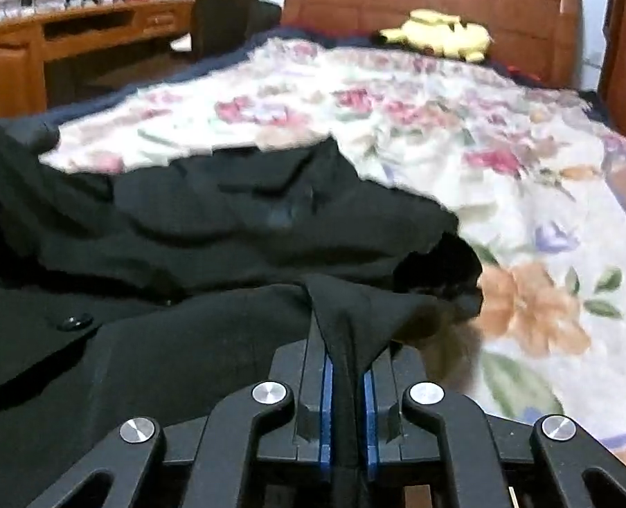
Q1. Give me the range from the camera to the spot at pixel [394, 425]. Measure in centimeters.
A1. Approximately 7.8 centimeters.

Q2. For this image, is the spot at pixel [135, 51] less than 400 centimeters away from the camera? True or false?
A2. True.

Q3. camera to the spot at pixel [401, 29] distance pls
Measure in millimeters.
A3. Approximately 1591 millimeters.

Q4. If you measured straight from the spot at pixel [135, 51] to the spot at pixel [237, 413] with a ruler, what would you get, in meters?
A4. Approximately 1.889 meters.

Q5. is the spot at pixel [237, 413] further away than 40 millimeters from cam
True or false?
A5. True.

